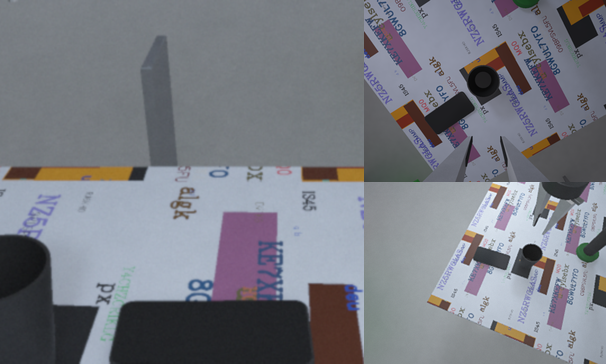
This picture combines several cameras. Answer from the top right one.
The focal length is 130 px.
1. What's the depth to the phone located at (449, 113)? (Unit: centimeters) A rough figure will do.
40 cm
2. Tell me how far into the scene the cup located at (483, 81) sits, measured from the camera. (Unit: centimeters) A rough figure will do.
39 cm
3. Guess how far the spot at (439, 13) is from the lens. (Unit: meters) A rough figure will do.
0.37 m
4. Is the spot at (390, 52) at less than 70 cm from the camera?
yep
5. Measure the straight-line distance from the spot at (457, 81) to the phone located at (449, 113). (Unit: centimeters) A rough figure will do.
10 cm
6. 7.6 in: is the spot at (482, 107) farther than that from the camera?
yep
